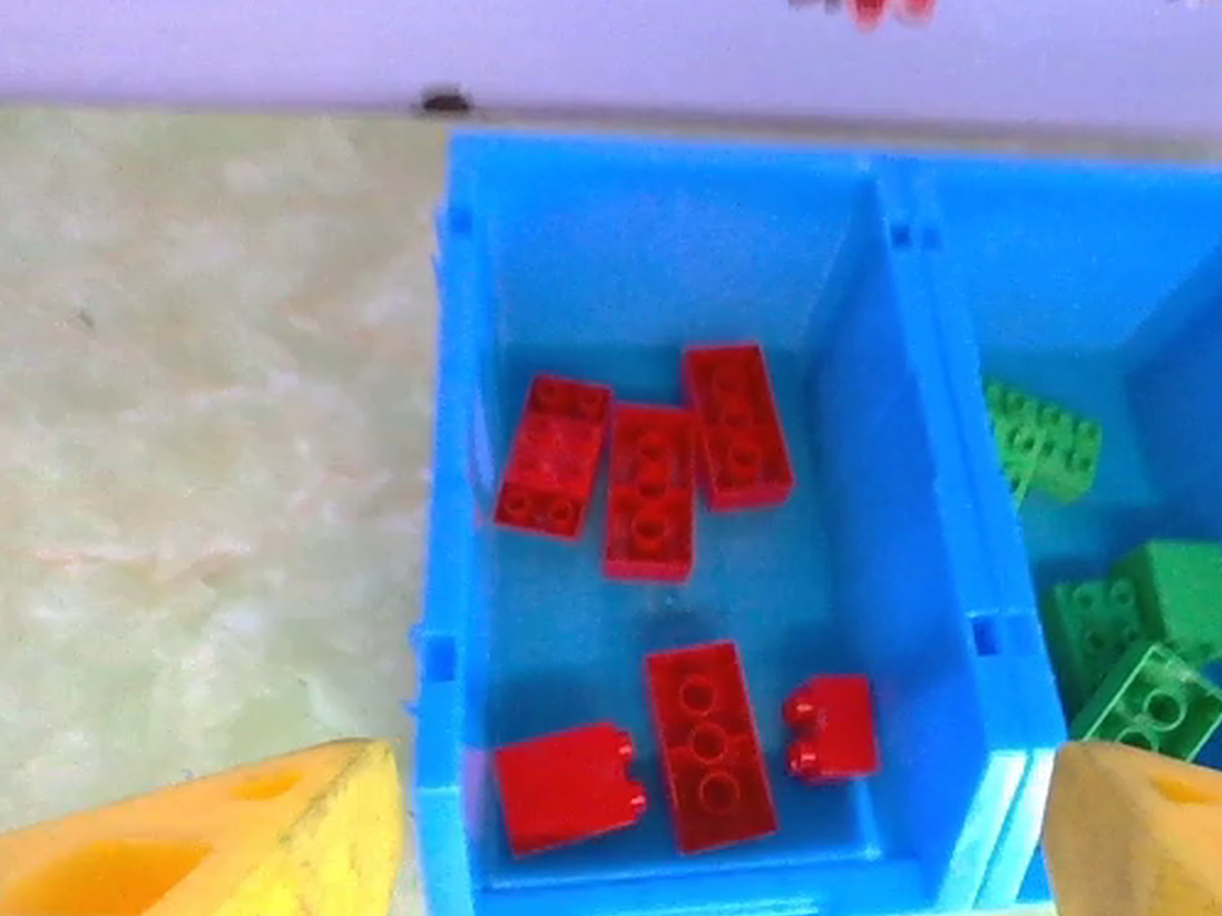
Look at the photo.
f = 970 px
Q: If a robot that mixes up left and right were told to grab the one on the left in this view, which of the green bricks at (1152,601) or the red bricks at (706,743) would it grab?
A: the green bricks
Q: Would the right arm have the shorter reach to the green bricks at (1152,601), if arms stood at the photo's left and right edges?
A: yes
